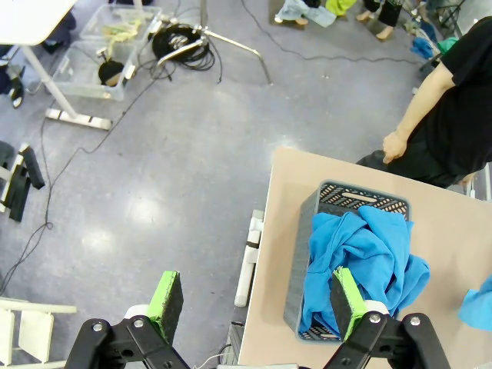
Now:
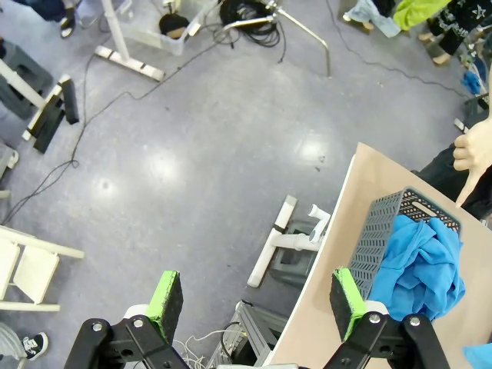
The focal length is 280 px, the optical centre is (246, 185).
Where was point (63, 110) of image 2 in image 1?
[28, 177]
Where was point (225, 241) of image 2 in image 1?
[203, 268]
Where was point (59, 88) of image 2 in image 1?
[21, 157]
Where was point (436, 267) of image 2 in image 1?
[368, 262]
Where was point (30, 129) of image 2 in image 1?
[3, 201]
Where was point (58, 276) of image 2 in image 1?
[59, 334]
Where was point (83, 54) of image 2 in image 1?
[36, 119]
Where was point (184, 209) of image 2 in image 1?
[157, 247]
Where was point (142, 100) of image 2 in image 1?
[96, 152]
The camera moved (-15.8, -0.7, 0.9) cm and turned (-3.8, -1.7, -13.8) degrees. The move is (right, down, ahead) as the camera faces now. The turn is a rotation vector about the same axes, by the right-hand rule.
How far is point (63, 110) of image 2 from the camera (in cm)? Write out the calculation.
Same point in image 1: (28, 177)
Lens distortion: too large to triangulate
Estimated depth ≈ 133.3 cm
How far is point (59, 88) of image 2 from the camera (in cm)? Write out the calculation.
Same point in image 1: (21, 157)
Lens distortion: too large to triangulate
Estimated depth ≈ 134.3 cm
